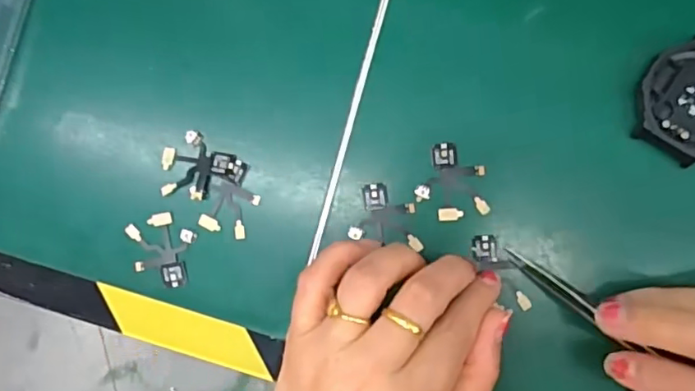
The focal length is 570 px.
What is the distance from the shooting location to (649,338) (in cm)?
20.4

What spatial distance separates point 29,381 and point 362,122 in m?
1.11

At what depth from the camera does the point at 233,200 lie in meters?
0.27

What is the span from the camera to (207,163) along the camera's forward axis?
272mm

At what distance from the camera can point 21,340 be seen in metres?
1.10

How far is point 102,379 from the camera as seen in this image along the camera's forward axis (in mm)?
1085

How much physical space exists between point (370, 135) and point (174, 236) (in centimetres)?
10.6

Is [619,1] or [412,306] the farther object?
[619,1]

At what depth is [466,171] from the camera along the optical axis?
26.2 centimetres

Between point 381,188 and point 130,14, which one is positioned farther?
point 130,14

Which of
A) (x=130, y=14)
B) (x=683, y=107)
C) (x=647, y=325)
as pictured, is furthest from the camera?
(x=130, y=14)

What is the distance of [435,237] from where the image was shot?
26.0 centimetres

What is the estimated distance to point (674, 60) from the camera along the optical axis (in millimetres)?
253

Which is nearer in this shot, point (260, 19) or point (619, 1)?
point (619, 1)

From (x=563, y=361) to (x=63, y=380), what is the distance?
3.549 ft

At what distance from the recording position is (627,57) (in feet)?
0.86

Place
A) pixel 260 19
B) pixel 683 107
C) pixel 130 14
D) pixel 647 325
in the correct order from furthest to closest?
pixel 260 19
pixel 130 14
pixel 683 107
pixel 647 325

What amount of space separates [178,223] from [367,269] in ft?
0.34

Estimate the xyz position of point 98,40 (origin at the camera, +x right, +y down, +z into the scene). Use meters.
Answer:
(-0.233, -0.145, 0.532)

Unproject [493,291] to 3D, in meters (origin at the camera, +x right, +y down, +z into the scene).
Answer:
(0.063, 0.041, 0.244)

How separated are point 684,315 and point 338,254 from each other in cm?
12.9

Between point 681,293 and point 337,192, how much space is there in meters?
0.15

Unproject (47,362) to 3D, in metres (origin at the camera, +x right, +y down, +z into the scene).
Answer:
(-0.575, 0.320, 1.086)
